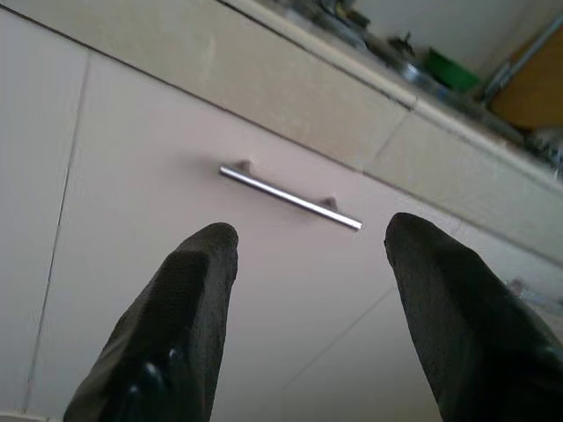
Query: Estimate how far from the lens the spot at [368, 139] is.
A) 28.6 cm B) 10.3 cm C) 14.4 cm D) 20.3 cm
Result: A
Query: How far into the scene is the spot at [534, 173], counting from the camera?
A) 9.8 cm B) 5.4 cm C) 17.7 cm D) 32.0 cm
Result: D
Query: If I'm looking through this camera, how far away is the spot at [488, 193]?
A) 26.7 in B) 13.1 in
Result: B
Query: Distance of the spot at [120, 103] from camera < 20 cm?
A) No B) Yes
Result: A
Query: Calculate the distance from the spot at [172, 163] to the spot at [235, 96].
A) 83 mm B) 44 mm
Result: A
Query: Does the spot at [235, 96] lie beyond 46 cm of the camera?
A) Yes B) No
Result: B
